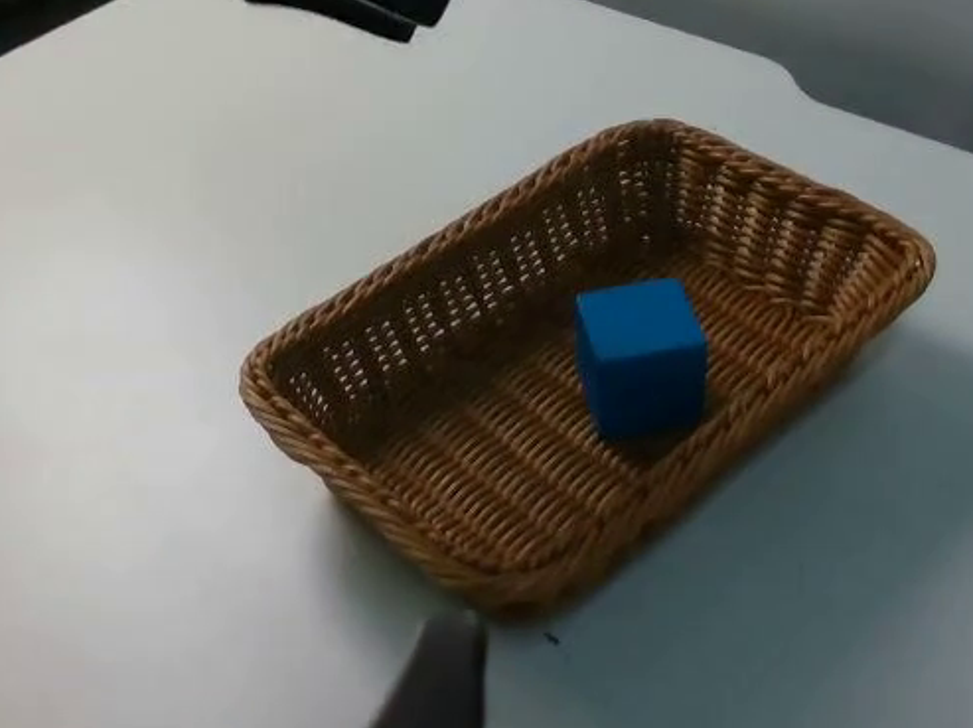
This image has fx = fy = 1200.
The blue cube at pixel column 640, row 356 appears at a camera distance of 52.8 cm.
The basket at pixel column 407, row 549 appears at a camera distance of 45.8 cm.
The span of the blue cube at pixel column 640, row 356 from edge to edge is 6.0 cm.
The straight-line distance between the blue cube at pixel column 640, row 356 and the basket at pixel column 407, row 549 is 14.3 cm.
